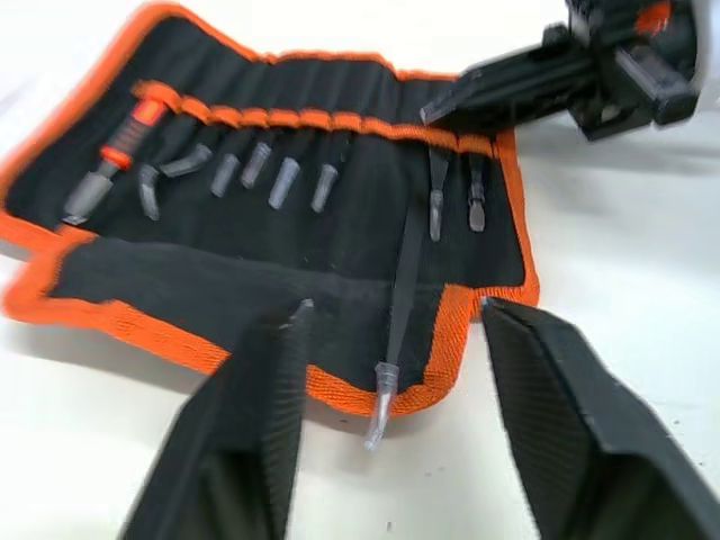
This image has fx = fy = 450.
Judging by eye, the spot at (345, 324) is 13.8 centimeters from the camera.
From where the picture was taken, the spot at (638, 101) is about 16.6 centimeters away.
In this image, the depth of the spot at (429, 208) is roughly 18.4 centimeters.
A straight line from the spot at (47, 295) to the spot at (96, 91) would be 12.0 centimeters long.
Taking depth into account, the spot at (345, 324) and the spot at (46, 325) are 9.7 centimeters apart.
